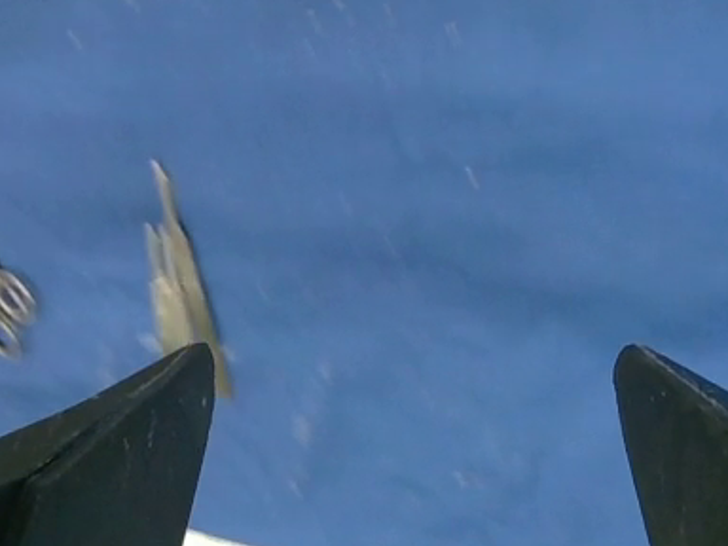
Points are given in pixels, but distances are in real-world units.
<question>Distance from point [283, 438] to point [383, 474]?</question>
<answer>5.8 cm</answer>
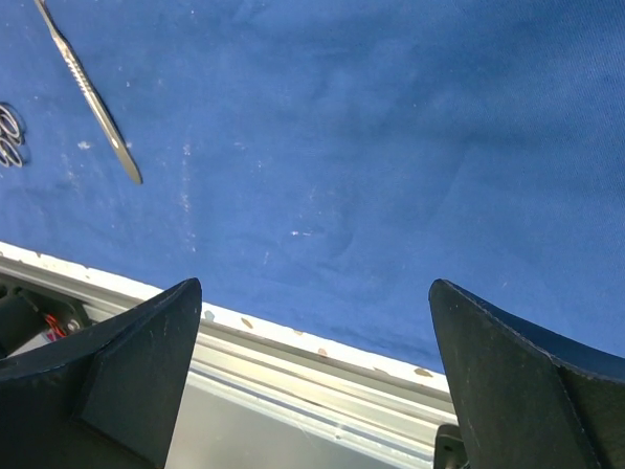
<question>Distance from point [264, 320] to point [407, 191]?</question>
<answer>17.8 cm</answer>
